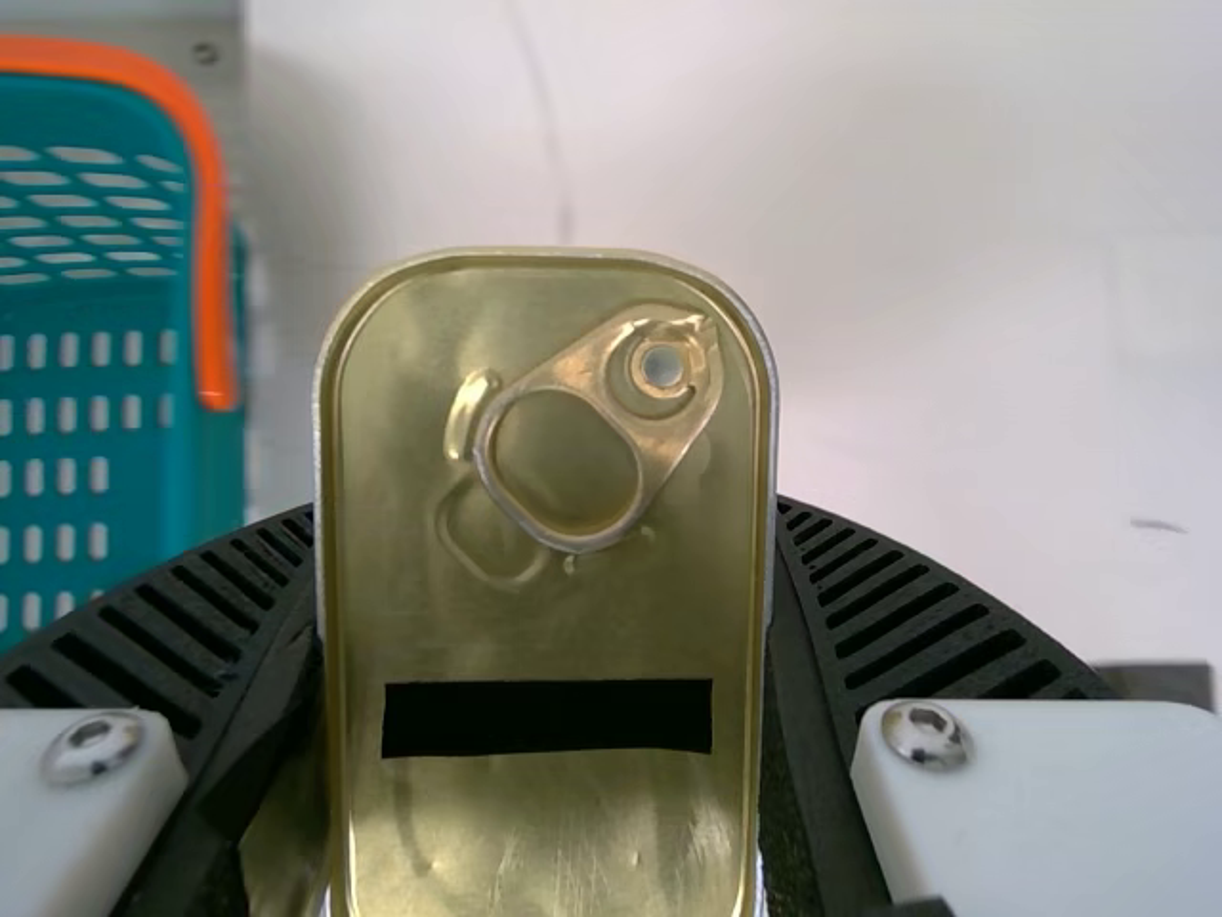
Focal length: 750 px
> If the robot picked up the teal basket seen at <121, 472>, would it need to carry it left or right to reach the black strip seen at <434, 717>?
right
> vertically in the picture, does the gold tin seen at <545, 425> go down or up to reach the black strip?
down
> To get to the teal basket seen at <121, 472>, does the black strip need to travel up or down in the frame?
up
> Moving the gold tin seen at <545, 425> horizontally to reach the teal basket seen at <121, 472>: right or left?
left
